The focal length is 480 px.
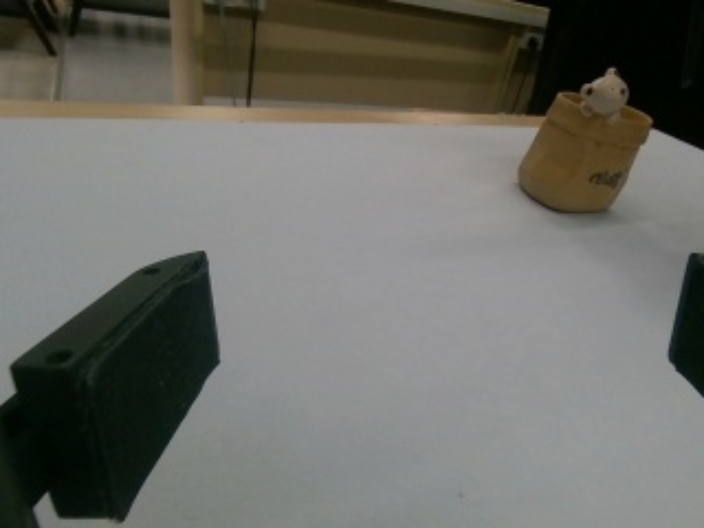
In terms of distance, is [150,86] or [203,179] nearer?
[203,179]

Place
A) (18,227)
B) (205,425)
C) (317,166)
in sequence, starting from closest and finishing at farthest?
(205,425) < (18,227) < (317,166)

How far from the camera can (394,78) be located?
5.531ft

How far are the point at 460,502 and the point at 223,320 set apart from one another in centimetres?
12.0

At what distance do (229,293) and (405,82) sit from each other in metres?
1.648

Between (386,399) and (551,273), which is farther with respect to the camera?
(551,273)

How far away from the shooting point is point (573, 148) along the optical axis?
337mm

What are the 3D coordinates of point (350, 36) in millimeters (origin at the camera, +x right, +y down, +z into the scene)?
(-1, -744, 1562)

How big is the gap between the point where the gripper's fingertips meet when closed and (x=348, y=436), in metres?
0.081

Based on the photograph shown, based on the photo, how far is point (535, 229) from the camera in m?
0.331

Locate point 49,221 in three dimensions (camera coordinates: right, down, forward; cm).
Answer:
(-15.1, -2.2, 25.3)

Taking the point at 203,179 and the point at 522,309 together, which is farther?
the point at 203,179

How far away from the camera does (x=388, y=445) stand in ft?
0.554

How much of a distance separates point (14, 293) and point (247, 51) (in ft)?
4.761

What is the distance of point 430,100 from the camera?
70.03 inches

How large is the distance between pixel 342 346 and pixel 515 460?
8.3 centimetres

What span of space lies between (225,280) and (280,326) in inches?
1.62

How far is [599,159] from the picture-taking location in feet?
1.099

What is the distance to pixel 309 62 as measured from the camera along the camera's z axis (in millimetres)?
1566

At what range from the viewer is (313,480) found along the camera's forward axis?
0.155 metres

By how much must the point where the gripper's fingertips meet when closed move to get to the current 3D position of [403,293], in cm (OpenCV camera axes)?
(0.7, 0.8, 13.3)

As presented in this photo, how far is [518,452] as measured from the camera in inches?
6.82

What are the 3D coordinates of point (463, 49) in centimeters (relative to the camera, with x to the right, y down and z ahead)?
(40.7, -78.4, 171.1)

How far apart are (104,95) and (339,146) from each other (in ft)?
7.845

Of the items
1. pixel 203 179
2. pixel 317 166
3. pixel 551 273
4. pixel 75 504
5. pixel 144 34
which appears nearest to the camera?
pixel 75 504

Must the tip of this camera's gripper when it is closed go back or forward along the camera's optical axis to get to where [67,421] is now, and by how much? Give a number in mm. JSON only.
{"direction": "back", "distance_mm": 51}

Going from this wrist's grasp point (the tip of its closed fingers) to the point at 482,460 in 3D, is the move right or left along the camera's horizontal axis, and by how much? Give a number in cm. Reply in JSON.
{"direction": "right", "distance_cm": 2.8}
